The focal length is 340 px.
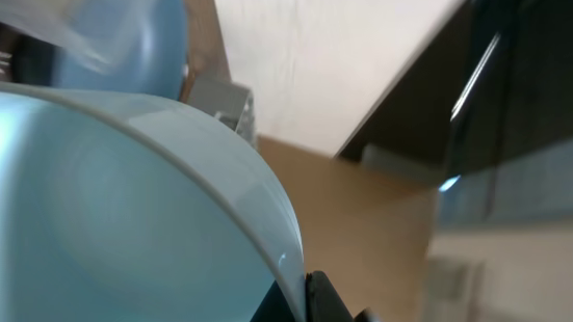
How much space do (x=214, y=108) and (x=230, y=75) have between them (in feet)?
0.89

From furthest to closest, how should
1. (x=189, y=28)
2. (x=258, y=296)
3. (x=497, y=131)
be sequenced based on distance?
(x=497, y=131) → (x=189, y=28) → (x=258, y=296)

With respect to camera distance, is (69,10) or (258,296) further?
(69,10)

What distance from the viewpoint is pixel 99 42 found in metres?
0.19

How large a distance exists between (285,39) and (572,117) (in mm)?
1270

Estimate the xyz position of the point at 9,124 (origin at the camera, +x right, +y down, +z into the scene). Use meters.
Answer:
(-0.082, -0.011, 0.103)

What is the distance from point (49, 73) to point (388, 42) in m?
0.49

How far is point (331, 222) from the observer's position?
1.19m

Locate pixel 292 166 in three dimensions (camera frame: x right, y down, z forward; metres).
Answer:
(0.024, 0.021, 1.240)

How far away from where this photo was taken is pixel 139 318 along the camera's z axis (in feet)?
0.45

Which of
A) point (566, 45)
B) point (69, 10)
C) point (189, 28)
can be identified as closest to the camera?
point (69, 10)

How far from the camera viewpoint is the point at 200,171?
0.233 ft

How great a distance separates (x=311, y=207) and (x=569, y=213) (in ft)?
3.22

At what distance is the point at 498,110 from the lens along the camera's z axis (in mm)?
1606

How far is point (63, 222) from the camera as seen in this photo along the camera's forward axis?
0.13 m

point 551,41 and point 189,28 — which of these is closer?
point 189,28

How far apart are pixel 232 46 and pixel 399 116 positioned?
2.295 feet

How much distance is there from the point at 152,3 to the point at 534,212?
5.242 feet

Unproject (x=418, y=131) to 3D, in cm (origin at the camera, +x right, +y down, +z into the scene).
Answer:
(48.5, -10.9, 122.4)

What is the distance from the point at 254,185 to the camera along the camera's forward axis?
90mm

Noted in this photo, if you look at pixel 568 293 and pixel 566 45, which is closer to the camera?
pixel 568 293

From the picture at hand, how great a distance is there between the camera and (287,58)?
0.71m

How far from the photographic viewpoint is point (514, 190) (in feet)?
4.83
